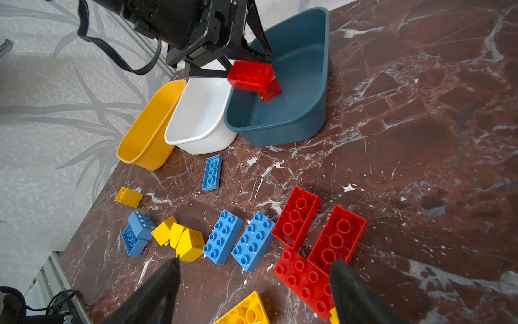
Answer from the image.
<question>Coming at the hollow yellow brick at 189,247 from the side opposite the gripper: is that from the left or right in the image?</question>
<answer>left</answer>
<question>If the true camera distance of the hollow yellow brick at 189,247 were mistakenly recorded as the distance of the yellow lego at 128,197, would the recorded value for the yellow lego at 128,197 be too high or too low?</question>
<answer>too low</answer>
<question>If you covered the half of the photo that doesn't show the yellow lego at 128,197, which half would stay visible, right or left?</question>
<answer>left</answer>
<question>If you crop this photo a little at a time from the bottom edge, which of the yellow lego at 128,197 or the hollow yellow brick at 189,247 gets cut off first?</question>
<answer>the hollow yellow brick</answer>
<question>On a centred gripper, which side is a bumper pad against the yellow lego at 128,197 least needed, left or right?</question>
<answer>right</answer>
